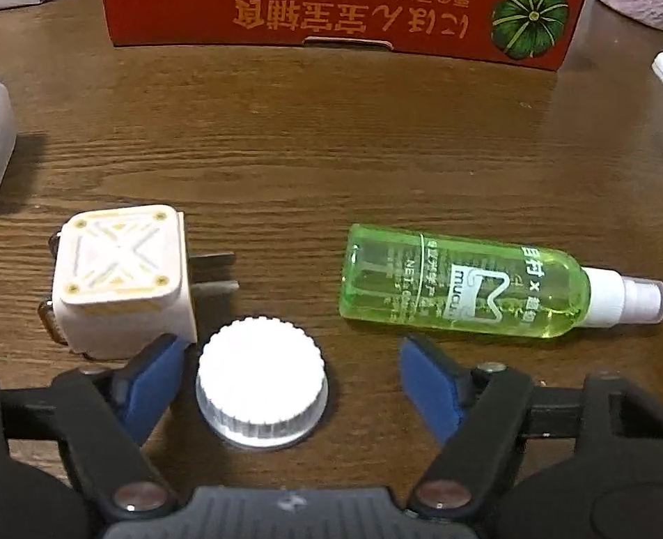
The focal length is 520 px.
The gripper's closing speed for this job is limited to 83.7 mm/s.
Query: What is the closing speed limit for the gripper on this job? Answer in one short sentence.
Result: The closing speed limit is 83.7 mm/s.
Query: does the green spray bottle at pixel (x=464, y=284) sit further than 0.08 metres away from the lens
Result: Yes.
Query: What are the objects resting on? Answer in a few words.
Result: A brown wood-grain tabletop
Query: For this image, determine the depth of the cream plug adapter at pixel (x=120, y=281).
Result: 0.14 metres.
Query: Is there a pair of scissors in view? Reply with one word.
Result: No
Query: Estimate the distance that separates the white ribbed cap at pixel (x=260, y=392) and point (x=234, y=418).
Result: 0.01 metres.
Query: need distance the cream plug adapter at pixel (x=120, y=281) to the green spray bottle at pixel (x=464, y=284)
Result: 0.11 metres.
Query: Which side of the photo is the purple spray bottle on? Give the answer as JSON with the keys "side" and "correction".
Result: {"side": "right", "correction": "The spray bottle is green, not purple."}
